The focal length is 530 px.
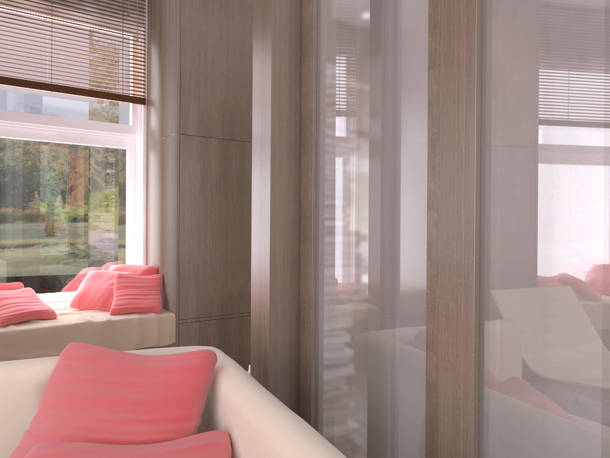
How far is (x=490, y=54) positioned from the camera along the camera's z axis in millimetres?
923

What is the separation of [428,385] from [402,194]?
0.43 meters

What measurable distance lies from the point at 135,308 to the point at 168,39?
195 centimetres

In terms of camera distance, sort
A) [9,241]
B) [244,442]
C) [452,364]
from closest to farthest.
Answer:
1. [452,364]
2. [244,442]
3. [9,241]

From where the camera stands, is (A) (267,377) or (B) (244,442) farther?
(A) (267,377)

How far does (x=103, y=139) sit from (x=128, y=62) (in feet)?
2.04

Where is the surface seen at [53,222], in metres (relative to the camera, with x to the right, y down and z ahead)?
(-1.87, -0.05, 3.93)

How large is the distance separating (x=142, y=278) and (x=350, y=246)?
107 inches

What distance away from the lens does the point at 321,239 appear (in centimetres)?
165

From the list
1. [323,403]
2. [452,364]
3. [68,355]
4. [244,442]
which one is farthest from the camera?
[323,403]

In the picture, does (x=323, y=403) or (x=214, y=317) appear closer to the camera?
(x=323, y=403)

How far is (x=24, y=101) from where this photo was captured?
3748 mm

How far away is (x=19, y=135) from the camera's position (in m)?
3.77

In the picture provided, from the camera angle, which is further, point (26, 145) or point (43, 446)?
point (26, 145)

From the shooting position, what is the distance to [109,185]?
13.6ft

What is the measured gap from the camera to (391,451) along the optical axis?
4.22ft

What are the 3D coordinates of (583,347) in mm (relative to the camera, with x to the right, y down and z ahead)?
(397, 169, 752)

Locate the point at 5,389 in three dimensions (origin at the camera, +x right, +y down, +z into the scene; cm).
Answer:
(-84, 45, 148)

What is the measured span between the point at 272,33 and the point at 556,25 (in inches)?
43.8

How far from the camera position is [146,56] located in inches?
166

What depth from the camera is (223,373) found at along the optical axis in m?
1.46

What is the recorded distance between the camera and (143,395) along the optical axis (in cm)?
139

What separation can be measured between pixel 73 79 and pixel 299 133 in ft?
9.40
